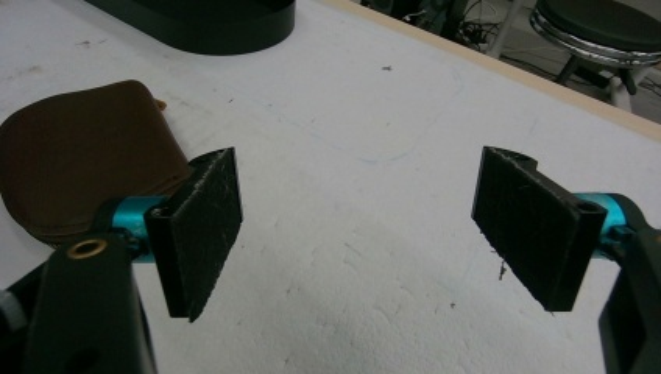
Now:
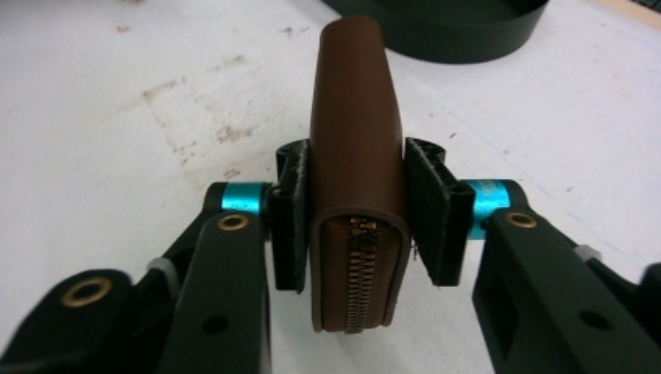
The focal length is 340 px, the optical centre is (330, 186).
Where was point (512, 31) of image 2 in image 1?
[268, 26]
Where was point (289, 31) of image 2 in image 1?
[86, 44]
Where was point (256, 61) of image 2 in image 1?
[54, 69]
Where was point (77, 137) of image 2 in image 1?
out of view
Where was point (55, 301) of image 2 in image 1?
on the gripper
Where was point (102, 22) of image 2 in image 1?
out of view
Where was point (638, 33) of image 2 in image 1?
[364, 25]
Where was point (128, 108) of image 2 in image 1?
out of view
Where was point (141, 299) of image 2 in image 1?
on the gripper
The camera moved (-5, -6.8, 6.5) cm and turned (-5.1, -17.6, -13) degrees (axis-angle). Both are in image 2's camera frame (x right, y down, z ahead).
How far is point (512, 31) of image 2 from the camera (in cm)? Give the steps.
In image 1: (268, 26)
Lens distortion: small
With the camera's turn undone = (268, 26) rotated by (5.1, 17.6, 13) degrees = (416, -13)
Parallax in x = 416 − 512 = -96 px
Pixels from centre = 416 − 330 = 86 px
Depth = (focal length × move right − pixels from centre × move ahead) / parallax = (340 × (-5) − 86 × 6.5) / (-96) = (-1700 − 559) / (-96) = -2259 / (-96) = 23.5 cm
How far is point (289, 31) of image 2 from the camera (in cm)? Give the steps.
In image 1: (86, 44)
Lens distortion: small
With the camera's turn undone = (86, 44) rotated by (5.1, 17.6, 13) degrees = (247, -6)
Parallax in x = 247 − 289 = -42 px
Pixels from centre = 247 − 330 = -83 px
Depth = (focal length × move right − pixels from centre × move ahead) / parallax = (340 × (-5) − (-83) × 6.5) / (-42) = (-1700 − (-539.5)) / (-42) = -1160.5 / (-42) = 27.6 cm
